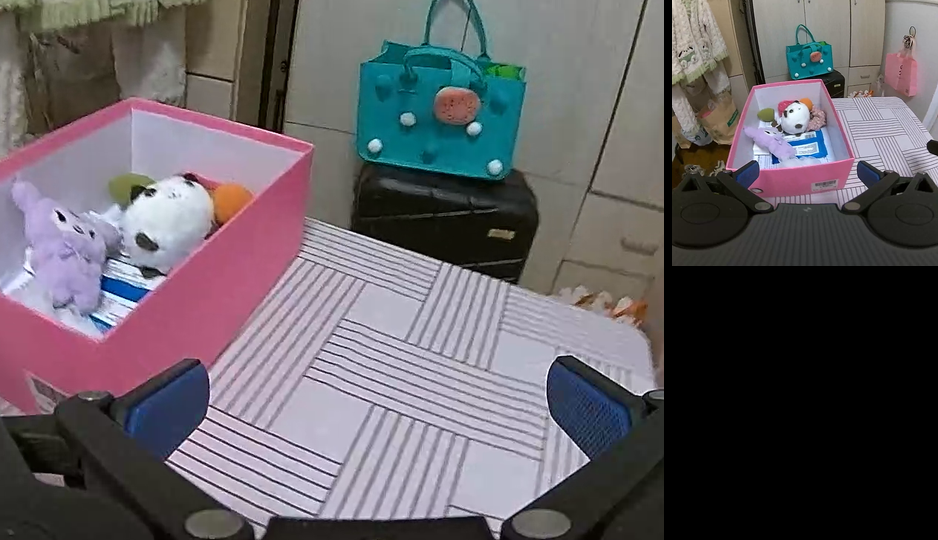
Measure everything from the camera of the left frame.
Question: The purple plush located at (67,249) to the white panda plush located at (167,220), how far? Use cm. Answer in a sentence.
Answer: Between the purple plush located at (67,249) and the white panda plush located at (167,220), the distance is 8.1 cm.

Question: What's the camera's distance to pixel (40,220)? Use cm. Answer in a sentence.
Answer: From where the picture was taken, pixel (40,220) is about 38.2 cm away.

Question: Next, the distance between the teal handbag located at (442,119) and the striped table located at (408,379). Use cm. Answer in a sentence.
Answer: Taking depth into account, the teal handbag located at (442,119) and the striped table located at (408,379) are 64.6 cm apart.

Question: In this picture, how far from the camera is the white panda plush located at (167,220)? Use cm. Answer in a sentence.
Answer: The white panda plush located at (167,220) appears at a camera distance of 40.6 cm.

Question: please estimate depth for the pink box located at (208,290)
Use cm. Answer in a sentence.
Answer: The pink box located at (208,290) lies at roughly 34.6 cm from the camera.

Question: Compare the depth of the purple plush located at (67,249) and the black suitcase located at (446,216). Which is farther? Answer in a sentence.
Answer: Given the purple plush located at (67,249) and the black suitcase located at (446,216), the farther one from the lens is the black suitcase.

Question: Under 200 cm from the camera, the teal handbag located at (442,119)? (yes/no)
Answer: yes

